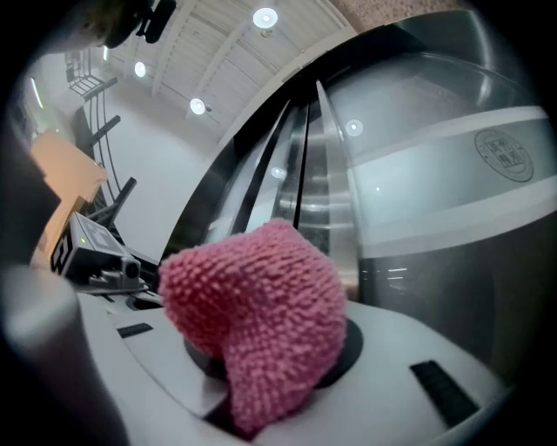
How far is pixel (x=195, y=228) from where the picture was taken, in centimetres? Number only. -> 89.6
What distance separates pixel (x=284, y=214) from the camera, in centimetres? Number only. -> 31.1
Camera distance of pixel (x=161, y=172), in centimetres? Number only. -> 295.2
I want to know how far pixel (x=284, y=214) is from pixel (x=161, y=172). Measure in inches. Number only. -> 179.8
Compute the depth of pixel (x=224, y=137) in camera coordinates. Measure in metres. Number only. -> 4.106
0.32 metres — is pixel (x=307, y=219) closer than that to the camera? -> yes
